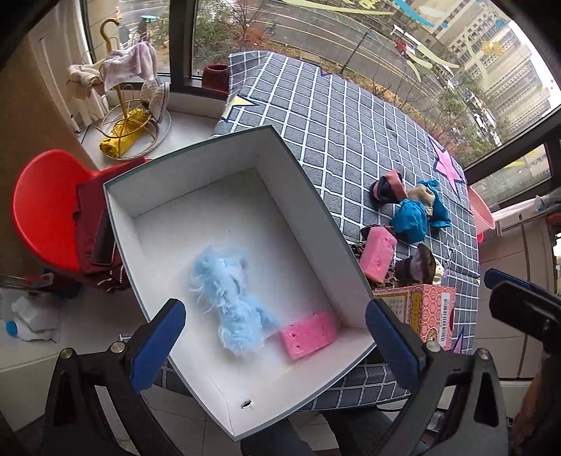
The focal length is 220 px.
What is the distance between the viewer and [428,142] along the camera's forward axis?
497 millimetres

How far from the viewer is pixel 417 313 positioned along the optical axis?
172mm

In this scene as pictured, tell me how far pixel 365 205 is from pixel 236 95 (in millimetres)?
325

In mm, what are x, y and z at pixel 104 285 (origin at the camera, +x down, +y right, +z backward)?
(120, -444, -422)

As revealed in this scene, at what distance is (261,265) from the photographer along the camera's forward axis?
0.281 meters

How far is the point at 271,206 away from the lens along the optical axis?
1.012 ft

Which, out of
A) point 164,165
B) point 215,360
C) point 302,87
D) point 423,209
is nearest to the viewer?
point 164,165

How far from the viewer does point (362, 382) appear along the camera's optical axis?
0.266 meters

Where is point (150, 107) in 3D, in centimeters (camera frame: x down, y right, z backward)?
(-57.6, -54.3, -69.2)

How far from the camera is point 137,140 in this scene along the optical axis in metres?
0.811

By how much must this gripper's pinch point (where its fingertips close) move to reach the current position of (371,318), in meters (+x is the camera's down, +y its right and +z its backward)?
(0.005, 0.049, 0.034)

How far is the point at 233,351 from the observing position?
214mm

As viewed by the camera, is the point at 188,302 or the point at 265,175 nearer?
the point at 188,302

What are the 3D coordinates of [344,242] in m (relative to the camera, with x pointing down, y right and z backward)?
(0.003, 0.072, -0.214)

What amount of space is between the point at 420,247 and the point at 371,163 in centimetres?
20.0

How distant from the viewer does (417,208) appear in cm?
34.7

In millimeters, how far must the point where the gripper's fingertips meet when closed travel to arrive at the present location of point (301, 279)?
166

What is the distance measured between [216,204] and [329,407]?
34.6 centimetres

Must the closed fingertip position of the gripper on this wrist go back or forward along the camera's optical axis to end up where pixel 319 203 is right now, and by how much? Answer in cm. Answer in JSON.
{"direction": "forward", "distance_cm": 9.0}

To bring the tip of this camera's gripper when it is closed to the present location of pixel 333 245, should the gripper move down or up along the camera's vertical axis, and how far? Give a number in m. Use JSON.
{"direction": "up", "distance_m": 0.029}

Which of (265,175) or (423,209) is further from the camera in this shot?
(423,209)

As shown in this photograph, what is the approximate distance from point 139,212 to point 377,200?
0.383 meters

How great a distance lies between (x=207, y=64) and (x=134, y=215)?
91.6 cm

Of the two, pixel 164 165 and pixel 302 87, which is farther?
pixel 302 87

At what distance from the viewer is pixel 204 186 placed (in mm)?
287

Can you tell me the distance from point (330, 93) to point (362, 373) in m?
0.585

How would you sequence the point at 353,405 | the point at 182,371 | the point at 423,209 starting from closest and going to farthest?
the point at 182,371, the point at 353,405, the point at 423,209
